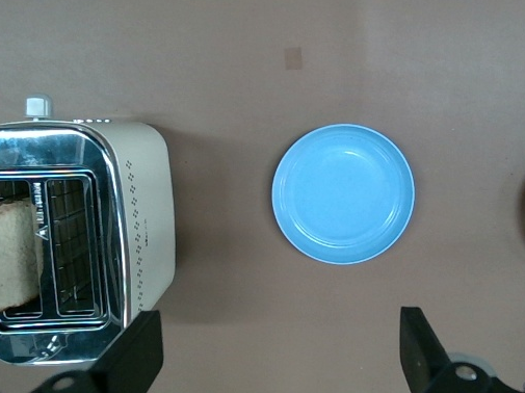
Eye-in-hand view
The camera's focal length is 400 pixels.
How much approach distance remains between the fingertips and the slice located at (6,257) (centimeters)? 21.3 centimeters ahead.
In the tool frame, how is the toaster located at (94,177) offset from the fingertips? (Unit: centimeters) You'd move 19.9 centimeters to the left, 3.1 centimeters up and 22.8 centimeters forward.
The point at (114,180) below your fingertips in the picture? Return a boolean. False.
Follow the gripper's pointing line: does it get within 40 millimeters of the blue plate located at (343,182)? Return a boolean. False
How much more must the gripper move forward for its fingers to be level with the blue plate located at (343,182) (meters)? I'd say 0.411 meters.
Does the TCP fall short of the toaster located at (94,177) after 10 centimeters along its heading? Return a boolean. True
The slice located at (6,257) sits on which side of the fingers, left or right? My answer: left.
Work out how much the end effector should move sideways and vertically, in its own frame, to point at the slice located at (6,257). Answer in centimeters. The alignment correction needed for the slice located at (6,257) in the gripper frame is 27.9 centimeters to the left and 4.4 centimeters down.
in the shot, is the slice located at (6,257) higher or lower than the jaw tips The slice located at (6,257) is higher in the shot.
